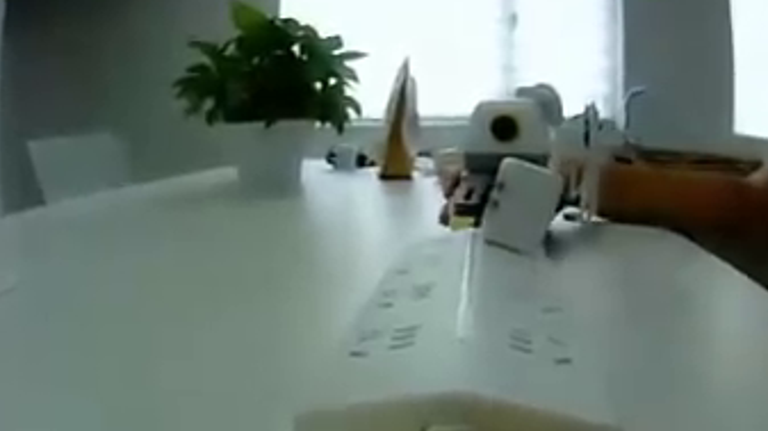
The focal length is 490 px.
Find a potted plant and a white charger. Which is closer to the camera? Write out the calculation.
Potted plant: at (270, 85), depth ≈ 80.6 cm
White charger: at (520, 204), depth ≈ 32.7 cm
Comparison: 32.7 < 80.6
Answer: white charger
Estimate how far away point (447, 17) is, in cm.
226.3
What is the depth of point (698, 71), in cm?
211.0
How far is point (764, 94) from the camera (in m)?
2.102
